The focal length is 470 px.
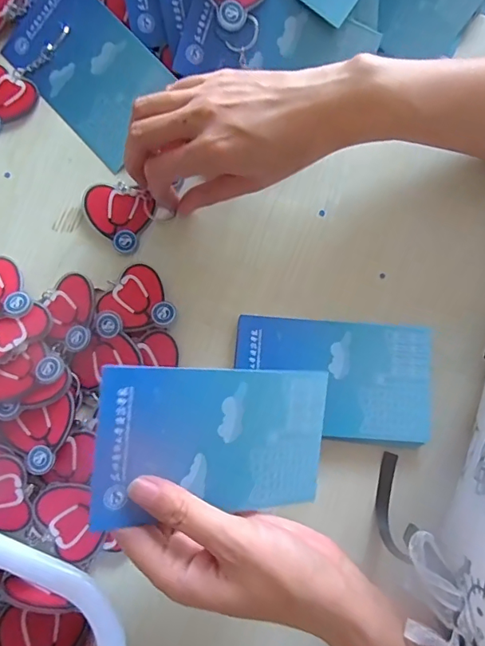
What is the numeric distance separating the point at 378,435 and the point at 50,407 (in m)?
0.222

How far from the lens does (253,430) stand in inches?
10.27

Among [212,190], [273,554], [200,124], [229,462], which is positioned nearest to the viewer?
[273,554]

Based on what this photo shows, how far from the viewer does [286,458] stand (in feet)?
0.902

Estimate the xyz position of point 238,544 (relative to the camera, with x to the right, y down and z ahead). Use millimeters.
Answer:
(-2, 103, 214)

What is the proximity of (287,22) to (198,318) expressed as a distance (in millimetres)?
222

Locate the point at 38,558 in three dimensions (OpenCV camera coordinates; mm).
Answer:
(-106, 123, 243)

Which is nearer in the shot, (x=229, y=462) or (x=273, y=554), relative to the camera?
(x=273, y=554)

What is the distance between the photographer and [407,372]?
0.326m

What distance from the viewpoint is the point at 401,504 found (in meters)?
0.321

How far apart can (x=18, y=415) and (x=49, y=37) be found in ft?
0.924

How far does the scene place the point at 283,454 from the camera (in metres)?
0.273

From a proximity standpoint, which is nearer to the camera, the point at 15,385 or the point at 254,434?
the point at 254,434

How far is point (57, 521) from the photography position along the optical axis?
0.307 m

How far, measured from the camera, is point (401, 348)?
12.99 inches

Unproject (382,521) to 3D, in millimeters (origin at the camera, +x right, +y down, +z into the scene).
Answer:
(93, 131, 305)

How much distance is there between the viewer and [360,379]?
1.070ft

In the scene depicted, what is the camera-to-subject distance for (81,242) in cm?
34.9

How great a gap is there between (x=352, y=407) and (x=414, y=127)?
0.189 m

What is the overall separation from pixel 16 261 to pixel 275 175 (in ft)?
0.639

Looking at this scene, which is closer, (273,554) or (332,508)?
(273,554)

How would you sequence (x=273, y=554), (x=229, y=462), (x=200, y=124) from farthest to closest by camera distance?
(x=200, y=124) > (x=229, y=462) > (x=273, y=554)

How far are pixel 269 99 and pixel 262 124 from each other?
0.016m
